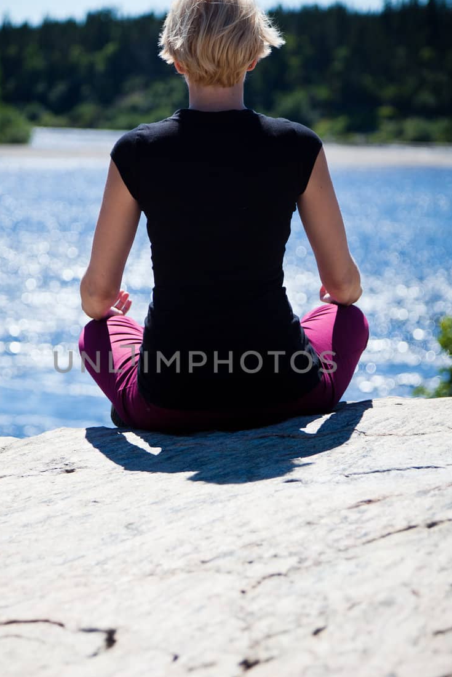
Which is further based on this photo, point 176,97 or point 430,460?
point 176,97

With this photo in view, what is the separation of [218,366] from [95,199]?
41137 millimetres

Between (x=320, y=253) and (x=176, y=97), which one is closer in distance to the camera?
(x=320, y=253)

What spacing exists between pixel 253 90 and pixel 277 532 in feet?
242

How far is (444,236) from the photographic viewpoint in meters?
31.3

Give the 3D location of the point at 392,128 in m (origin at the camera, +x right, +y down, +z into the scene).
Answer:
(14.63, -18.58, 71.36)

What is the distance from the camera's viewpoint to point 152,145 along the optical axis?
2.58 m

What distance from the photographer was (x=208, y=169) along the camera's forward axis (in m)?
2.58

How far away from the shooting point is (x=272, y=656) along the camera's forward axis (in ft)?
5.15

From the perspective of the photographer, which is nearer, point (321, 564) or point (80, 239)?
point (321, 564)

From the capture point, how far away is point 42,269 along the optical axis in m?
23.3

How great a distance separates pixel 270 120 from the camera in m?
2.66

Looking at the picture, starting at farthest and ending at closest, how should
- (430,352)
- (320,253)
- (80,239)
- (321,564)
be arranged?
1. (80,239)
2. (430,352)
3. (320,253)
4. (321,564)

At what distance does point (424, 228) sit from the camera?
33662 millimetres

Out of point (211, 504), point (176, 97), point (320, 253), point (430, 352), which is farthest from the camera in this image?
point (176, 97)

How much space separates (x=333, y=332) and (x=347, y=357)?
0.37ft

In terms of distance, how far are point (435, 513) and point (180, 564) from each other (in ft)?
2.14

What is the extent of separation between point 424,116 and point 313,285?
59.6 m

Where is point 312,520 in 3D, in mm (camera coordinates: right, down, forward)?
(221, 470, 2047)

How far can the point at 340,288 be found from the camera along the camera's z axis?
3034mm

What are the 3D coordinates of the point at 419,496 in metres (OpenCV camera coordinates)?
(0.51, 0.42, 2.12)

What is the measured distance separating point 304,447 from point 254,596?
3.18 ft

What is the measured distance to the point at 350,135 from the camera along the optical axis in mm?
69798
